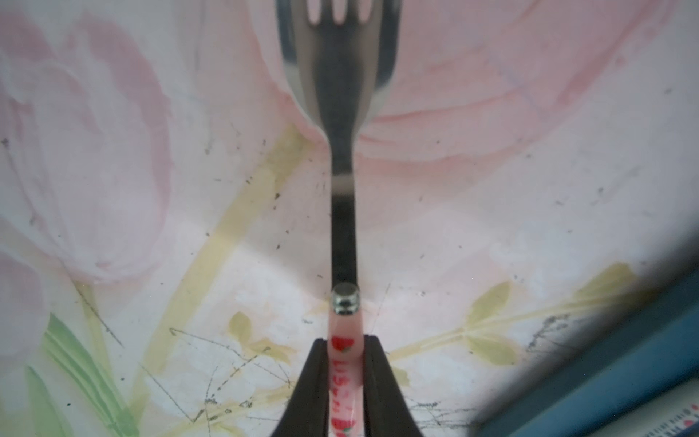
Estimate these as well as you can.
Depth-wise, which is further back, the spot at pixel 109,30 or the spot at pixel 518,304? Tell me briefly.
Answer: Looks like the spot at pixel 518,304.
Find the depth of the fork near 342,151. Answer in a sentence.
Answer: That's 0.082 m.
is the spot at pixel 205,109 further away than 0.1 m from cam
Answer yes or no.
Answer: No.
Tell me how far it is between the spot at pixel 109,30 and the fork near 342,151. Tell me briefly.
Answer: Straight line: 0.076 m.
